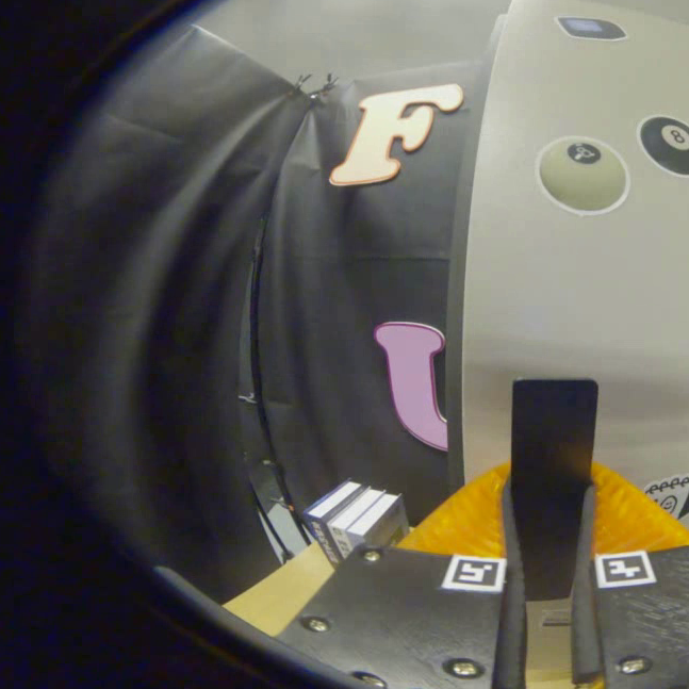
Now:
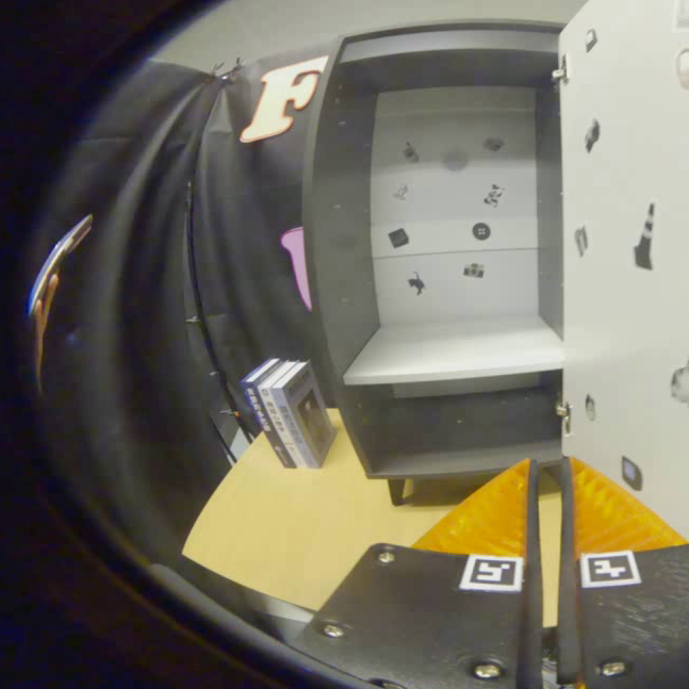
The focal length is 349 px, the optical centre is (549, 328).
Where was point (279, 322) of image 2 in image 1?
[363, 430]
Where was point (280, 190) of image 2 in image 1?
[378, 260]
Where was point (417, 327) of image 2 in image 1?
hidden
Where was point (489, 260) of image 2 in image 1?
hidden
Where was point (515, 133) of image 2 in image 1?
out of view
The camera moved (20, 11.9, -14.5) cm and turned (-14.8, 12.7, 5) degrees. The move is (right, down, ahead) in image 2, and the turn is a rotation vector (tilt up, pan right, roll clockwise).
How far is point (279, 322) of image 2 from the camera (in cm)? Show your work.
In image 1: (363, 430)
Lens distortion: too large to triangulate
Depth ~ 67.3 cm
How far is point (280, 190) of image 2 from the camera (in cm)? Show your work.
In image 1: (378, 260)
Lens distortion: too large to triangulate
Depth ~ 57.5 cm
